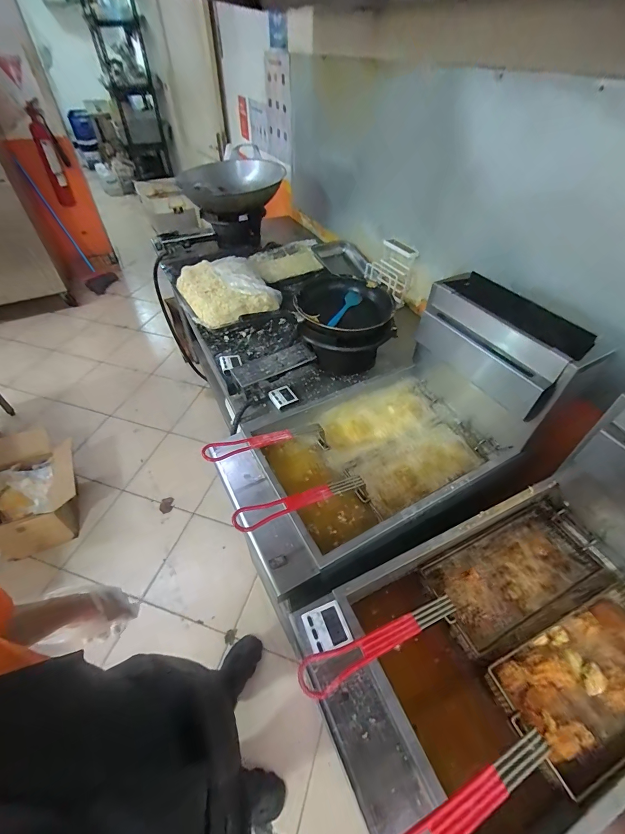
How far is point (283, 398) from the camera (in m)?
1.01
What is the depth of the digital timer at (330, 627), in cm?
58.5
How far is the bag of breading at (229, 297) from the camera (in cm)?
135.3
